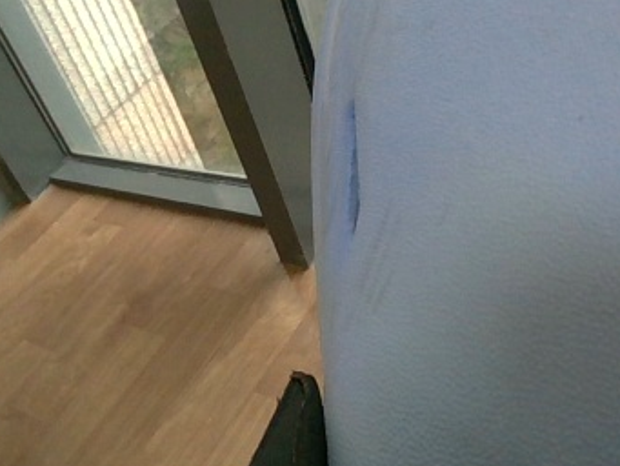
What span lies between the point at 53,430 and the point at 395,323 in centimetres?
113.6

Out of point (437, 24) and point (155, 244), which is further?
point (155, 244)

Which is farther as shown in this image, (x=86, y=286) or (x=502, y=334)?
(x=86, y=286)

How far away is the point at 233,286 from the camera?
1.226 metres

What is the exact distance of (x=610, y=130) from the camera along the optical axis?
6.7 cm

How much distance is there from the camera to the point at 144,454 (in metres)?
1.008

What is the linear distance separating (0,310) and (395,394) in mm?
1446

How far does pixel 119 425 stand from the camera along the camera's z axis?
41.86 inches

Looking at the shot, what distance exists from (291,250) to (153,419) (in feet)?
1.145

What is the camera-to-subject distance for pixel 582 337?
0.063m

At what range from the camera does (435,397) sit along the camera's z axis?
0.221ft

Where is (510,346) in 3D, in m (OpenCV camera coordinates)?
(0.018, 0.010, 0.065)

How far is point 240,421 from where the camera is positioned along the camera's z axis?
3.286ft

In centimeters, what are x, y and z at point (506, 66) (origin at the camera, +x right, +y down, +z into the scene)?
(1.9, -1.7, 7.4)

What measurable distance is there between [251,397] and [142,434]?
16.9cm

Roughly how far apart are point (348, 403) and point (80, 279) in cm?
137.4

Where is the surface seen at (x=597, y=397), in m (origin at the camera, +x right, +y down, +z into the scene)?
(0.024, 0.014, 0.062)

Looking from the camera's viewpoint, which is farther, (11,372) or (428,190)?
(11,372)

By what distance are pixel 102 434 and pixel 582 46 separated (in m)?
1.088

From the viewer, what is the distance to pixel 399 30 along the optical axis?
8.3cm

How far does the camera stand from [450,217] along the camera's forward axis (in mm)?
70
